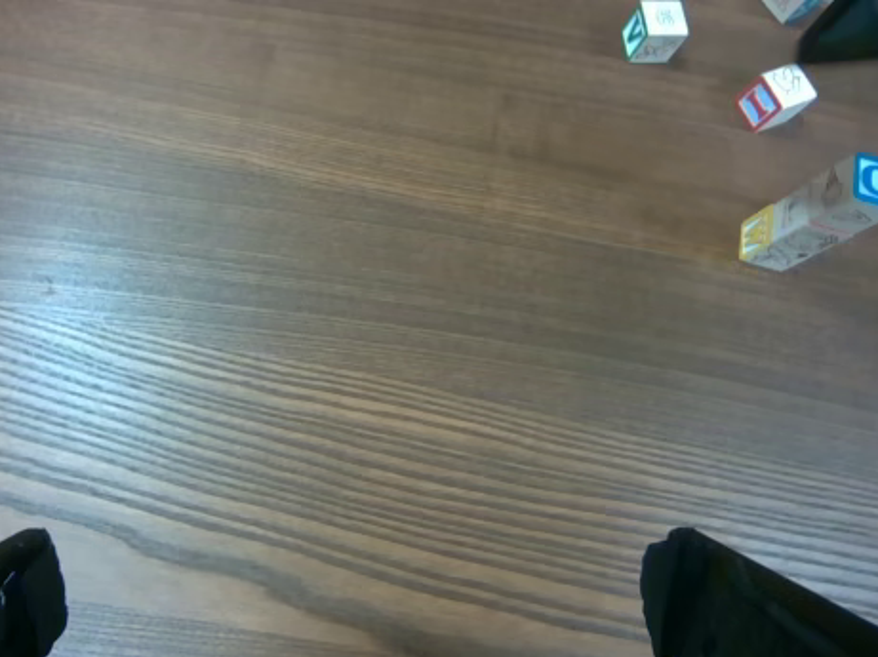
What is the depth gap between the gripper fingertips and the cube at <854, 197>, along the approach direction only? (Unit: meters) 0.266 m.
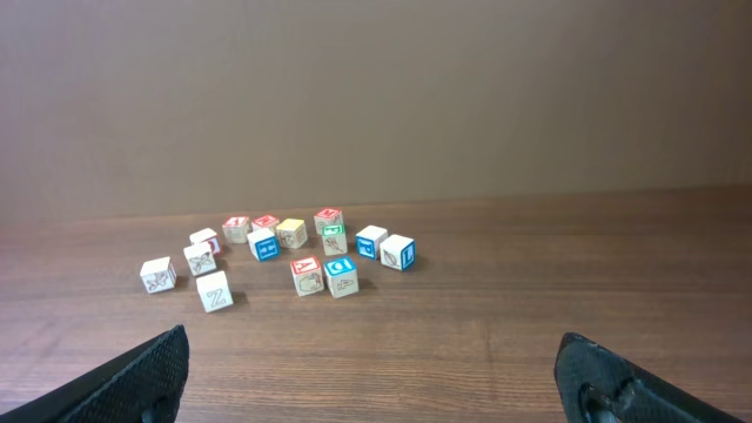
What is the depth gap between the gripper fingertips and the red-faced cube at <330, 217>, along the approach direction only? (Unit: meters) 0.414 m.
